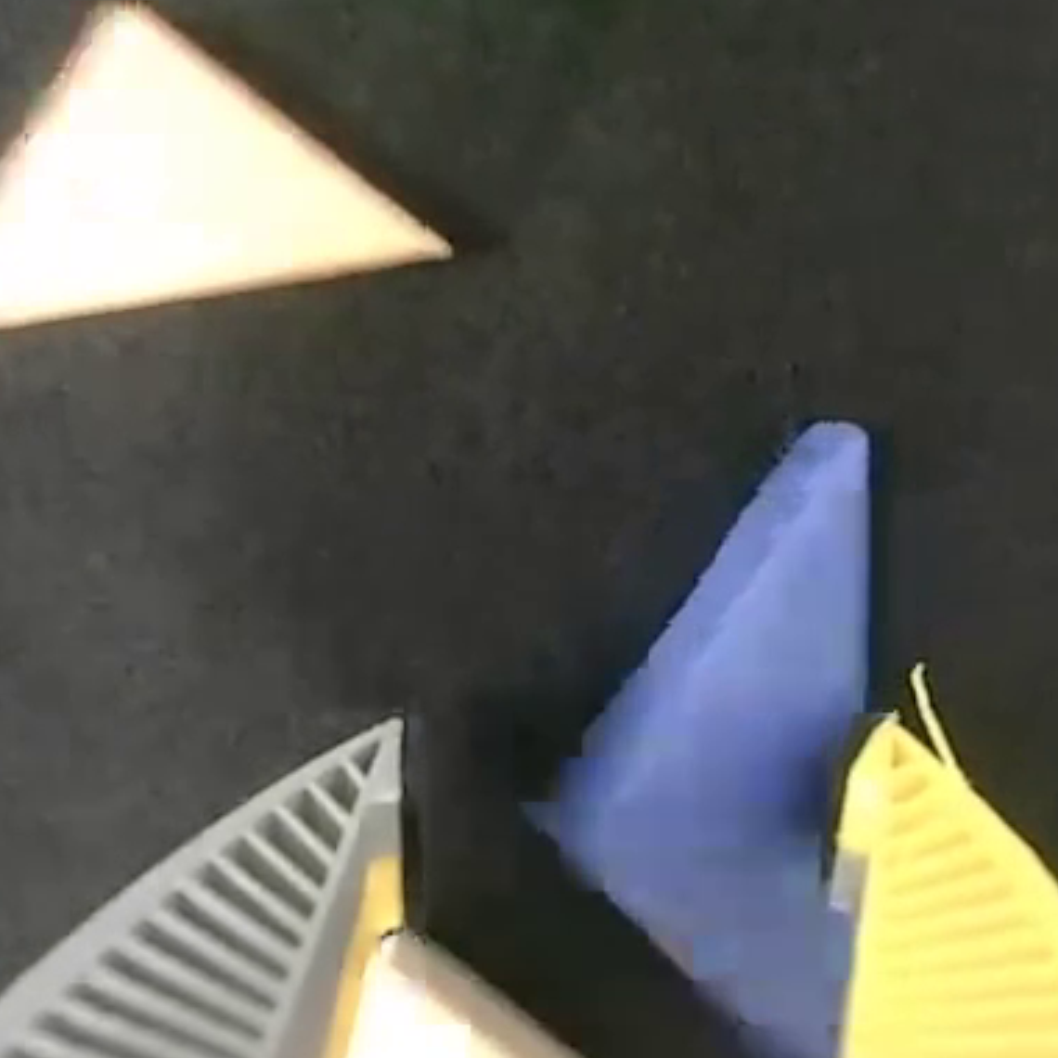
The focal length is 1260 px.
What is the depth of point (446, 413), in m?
0.11
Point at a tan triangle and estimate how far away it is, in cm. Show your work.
Location: (154, 187)
Opposite edges: (149, 3), (196, 300)
Size in the image = √((196 - 149)² + (300 - 3)²) = 301 px
Actual size ≈ 2.4 cm
Distance = focal length · actual size / size in the image = 1260 · 2.4 / 301 = 10.0 cm
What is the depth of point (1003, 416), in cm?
10.9
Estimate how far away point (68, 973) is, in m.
0.09
